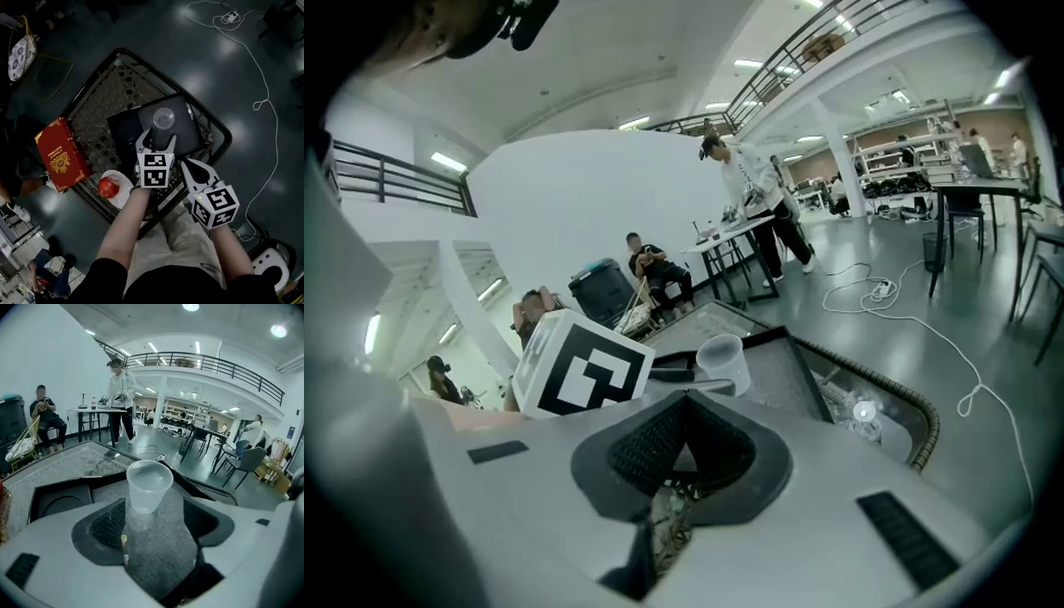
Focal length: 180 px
Seen from the camera, pixel (679, 277) lies at a depth of 2.06 m.
Seen from the camera, pixel (717, 382) lies at a depth of 0.18 m.
Pixel (663, 245) is farther from the camera than pixel (616, 382) by 2.42 m.
Measured in 3D, the distance from pixel (685, 160) to pixel (616, 382) is 3.19 m.
distance from pixel (679, 277) to pixel (663, 245) is roughly 0.75 m
The estimated distance from pixel (717, 382) to pixel (684, 238) is 2.63 m.
